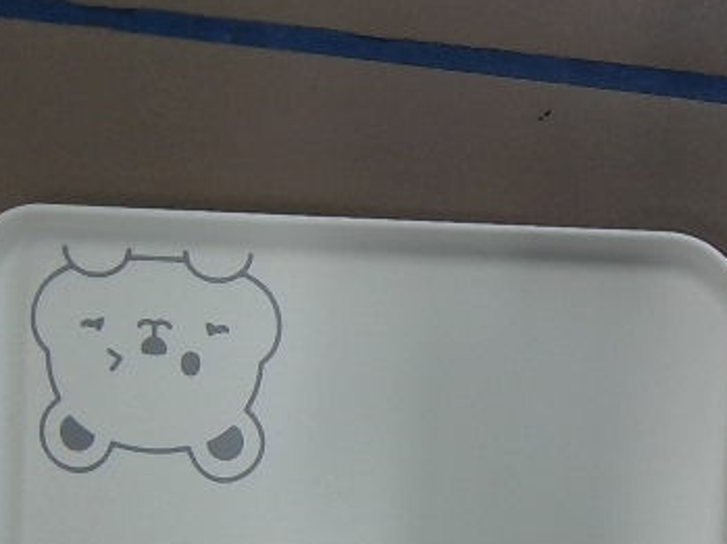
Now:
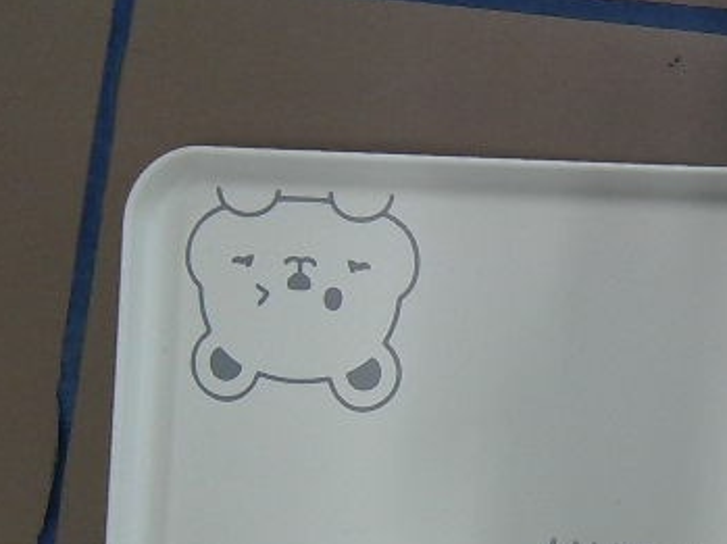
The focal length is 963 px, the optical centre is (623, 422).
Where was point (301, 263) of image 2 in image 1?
[155, 326]
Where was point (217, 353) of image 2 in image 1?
[68, 422]
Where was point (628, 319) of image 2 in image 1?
[501, 384]
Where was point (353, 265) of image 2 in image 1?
[211, 328]
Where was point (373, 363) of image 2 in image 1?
[235, 432]
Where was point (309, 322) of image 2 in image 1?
[165, 388]
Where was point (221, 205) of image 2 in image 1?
[68, 265]
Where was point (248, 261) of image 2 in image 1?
[99, 324]
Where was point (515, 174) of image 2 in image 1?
[380, 232]
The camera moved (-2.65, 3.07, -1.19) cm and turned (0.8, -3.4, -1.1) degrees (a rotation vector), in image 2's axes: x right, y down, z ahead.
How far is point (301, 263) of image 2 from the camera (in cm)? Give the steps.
In image 1: (155, 326)
Lens distortion: small
Without the rotation = (155, 326) rotated by (-0.8, 3.4, 1.1) degrees = (226, 334)
Parallax in x = 226 - 301 = -75 px
Pixels from centre = 226 - 623 = -397 px
Depth = (focal length × move right - pixels from centre × move ahead) / parallax = (963 × (-2.65) - (-397) × (-1.19)) / (-75) = (-2551.95 - 472.43) / (-75) = -3024.38 / (-75) = 40.3 cm
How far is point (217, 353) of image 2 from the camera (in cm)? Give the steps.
In image 1: (68, 422)
Lens distortion: small
Without the rotation = (68, 422) rotated by (-0.8, 3.4, 1.1) degrees = (142, 425)
Parallax in x = 142 - 217 = -75 px
Pixels from centre = 142 - 623 = -481 px
Depth = (focal length × move right - pixels from centre × move ahead) / parallax = (963 × (-2.65) - (-481) × (-1.19)) / (-75) = (-2551.95 - 572.39) / (-75) = -3124.34 / (-75) = 41.7 cm
